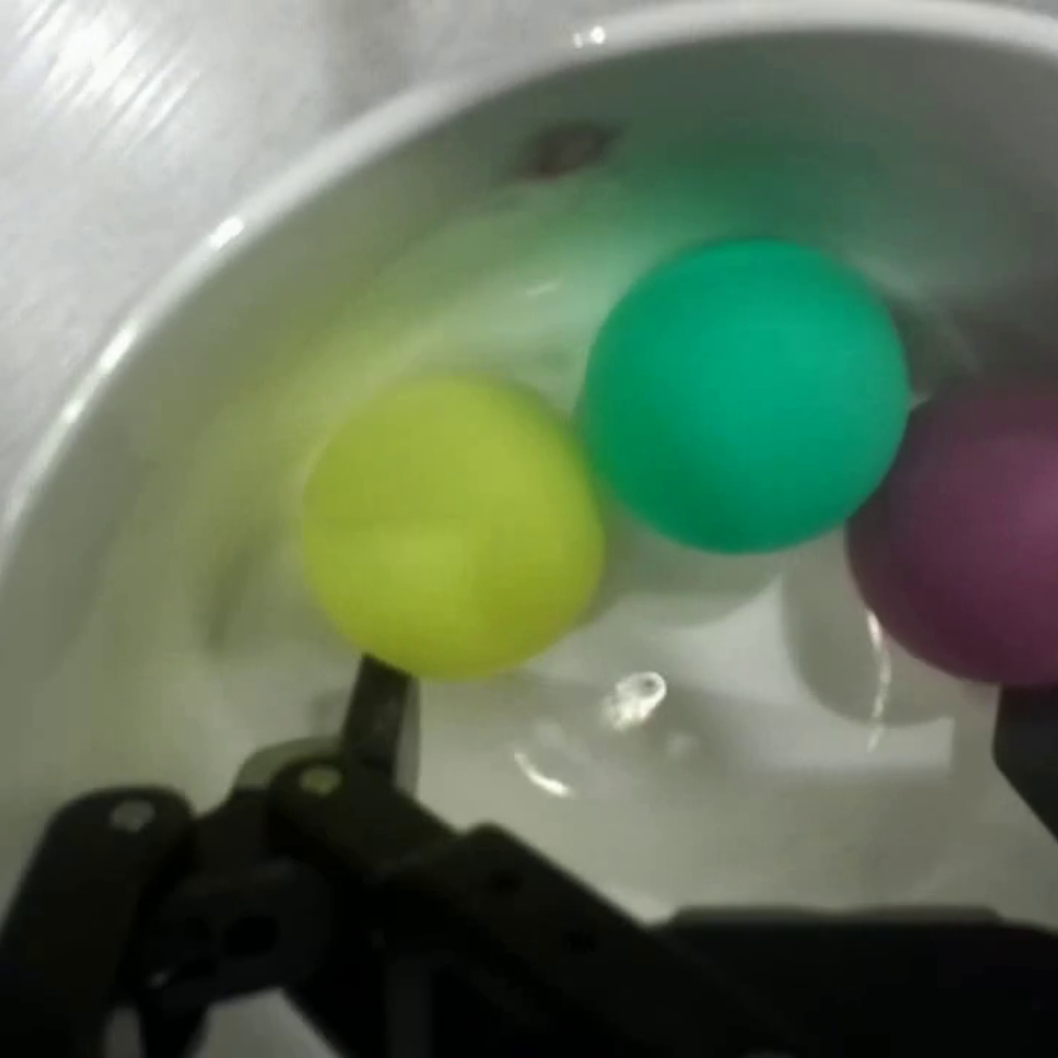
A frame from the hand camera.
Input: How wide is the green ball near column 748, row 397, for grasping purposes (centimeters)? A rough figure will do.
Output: ~4 centimeters
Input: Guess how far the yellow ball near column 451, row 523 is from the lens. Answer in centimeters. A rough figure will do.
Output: ~14 centimeters
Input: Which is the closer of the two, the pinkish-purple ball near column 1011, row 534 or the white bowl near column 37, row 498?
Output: the white bowl
